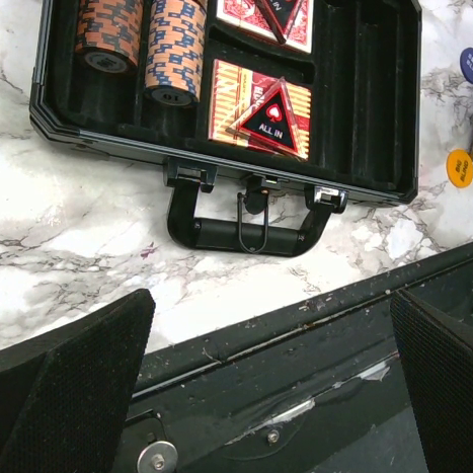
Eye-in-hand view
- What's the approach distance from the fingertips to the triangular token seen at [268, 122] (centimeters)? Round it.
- Looks like 20 cm.
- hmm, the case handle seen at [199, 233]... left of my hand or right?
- Hmm, left.
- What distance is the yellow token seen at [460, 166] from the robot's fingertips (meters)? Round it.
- Looks like 0.43 m.
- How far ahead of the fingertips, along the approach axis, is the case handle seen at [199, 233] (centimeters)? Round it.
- Still 12 cm.
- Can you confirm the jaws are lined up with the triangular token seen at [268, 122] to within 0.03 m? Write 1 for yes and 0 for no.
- 0
